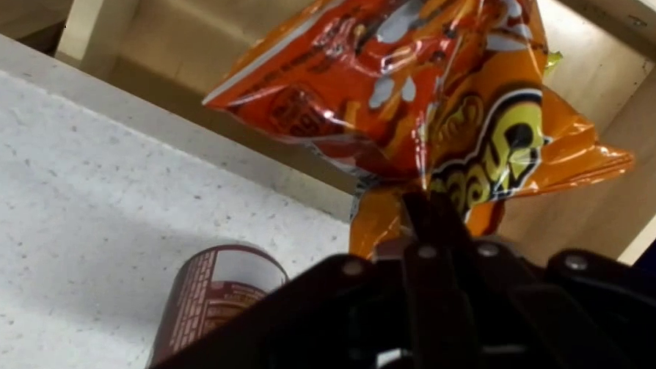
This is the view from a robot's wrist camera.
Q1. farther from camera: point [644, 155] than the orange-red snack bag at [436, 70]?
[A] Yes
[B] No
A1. A

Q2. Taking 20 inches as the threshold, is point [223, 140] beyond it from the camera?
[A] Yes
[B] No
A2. B

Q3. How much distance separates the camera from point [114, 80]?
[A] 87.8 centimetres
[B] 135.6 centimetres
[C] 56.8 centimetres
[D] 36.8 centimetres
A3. D

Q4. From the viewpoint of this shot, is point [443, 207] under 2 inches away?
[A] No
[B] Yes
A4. A

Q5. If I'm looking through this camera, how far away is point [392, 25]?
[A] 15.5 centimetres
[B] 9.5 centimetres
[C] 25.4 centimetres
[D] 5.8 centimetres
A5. A

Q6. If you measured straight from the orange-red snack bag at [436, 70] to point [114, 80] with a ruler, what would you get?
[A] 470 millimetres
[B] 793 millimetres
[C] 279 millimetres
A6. C

